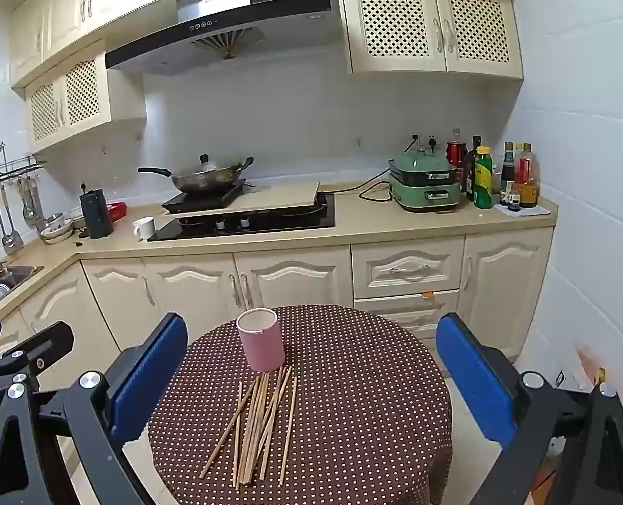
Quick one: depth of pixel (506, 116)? About 1.13 meters.
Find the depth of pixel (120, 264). About 1.10 meters.
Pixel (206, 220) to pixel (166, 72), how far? About 0.81 meters.
